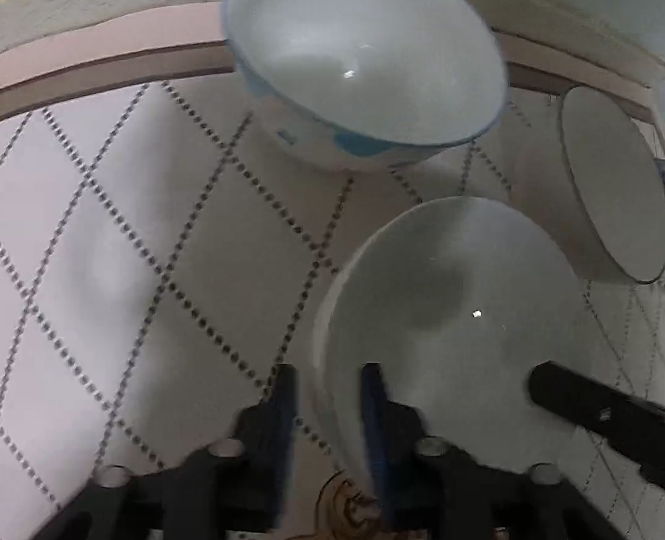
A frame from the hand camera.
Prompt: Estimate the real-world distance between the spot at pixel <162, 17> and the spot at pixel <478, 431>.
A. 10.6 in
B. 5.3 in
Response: A.

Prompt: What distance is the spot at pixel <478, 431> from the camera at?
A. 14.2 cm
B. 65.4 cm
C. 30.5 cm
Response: A.

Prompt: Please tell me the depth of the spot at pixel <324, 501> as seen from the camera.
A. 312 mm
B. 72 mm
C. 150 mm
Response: C.

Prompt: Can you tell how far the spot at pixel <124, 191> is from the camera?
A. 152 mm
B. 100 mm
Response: A.

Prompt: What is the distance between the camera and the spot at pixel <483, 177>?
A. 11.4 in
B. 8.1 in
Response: B.

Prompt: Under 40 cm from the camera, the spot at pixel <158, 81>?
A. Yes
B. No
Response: A.

